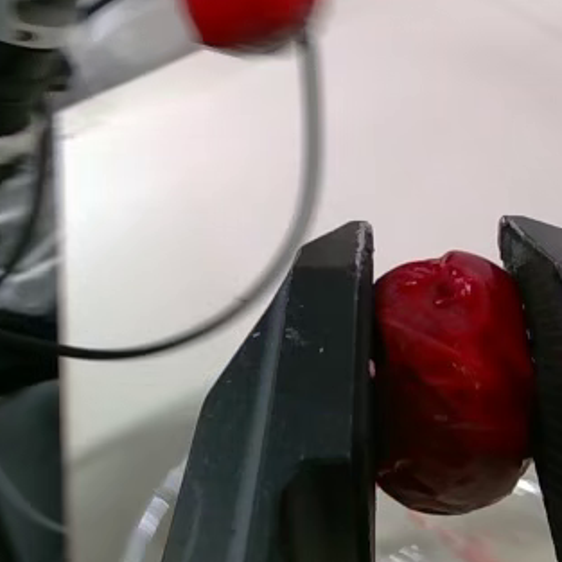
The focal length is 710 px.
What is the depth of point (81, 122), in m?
0.65
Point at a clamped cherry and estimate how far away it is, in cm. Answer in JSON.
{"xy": [453, 385], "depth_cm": 7.4}
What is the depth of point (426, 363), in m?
0.07
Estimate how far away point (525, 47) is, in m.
0.52
